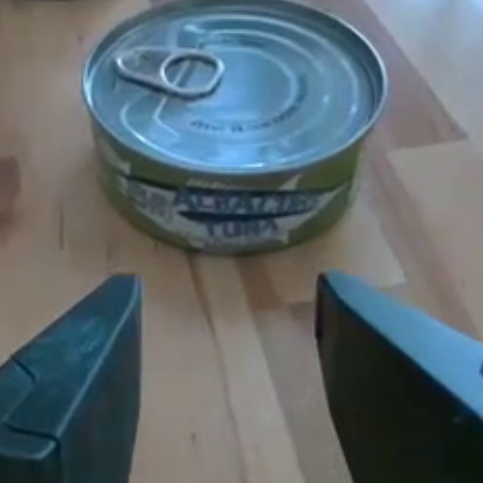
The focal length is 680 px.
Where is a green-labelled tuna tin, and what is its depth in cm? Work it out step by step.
Pixel: (234, 82)
Opposite edges: (94, 124), (371, 124)
Span in the image = 371 - 94 = 277 px
True span ~ 7.3 cm
Depth = focal length * true span / span in the image = 680 * 7.3 / 277 = 17.9 cm
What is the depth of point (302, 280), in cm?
18.2
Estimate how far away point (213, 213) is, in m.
0.177
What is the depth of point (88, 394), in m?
0.067
